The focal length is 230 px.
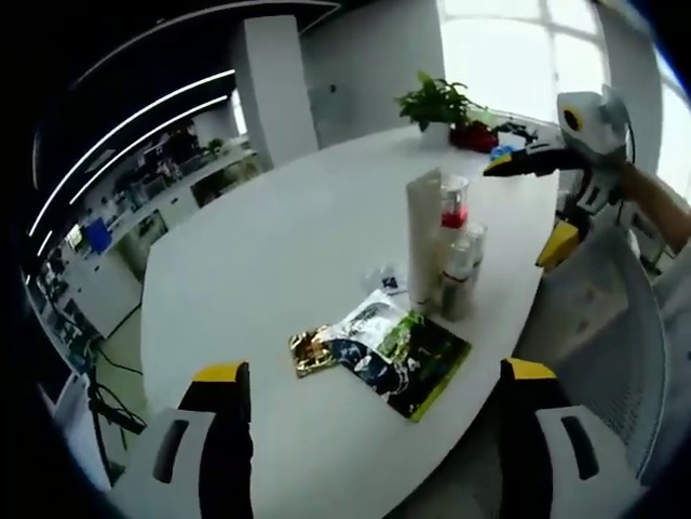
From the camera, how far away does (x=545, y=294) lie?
27.8 cm

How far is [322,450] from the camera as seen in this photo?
0.182 m

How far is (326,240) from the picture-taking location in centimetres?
46.0

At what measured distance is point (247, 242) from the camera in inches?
19.99

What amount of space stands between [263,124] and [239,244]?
90.10 inches

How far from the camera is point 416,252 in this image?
0.736 ft

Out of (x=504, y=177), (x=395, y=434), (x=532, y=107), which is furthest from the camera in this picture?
(x=532, y=107)

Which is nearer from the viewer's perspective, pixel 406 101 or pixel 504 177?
pixel 504 177

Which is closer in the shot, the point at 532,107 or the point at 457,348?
the point at 457,348

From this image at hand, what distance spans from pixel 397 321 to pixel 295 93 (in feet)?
9.403

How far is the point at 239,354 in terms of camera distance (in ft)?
0.927

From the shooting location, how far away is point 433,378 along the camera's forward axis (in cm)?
22.8

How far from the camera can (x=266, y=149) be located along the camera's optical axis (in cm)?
222.7

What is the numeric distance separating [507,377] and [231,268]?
20.06 inches

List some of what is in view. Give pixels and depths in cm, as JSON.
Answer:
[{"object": "small gold foil packet", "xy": [306, 354], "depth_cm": 27.5}, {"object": "red-collared bottle", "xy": [454, 205], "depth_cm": 22.8}, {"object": "larger dark green printed packet", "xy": [397, 351], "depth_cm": 26.1}, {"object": "round white table", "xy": [270, 238], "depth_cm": 50.4}, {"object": "tube", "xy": [424, 243], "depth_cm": 21.5}]

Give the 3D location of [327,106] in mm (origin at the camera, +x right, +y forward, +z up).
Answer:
(-553, 2572, 2215)

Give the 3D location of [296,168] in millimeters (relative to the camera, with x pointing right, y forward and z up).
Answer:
(-329, 954, 456)

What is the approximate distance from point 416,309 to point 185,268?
1.932 ft
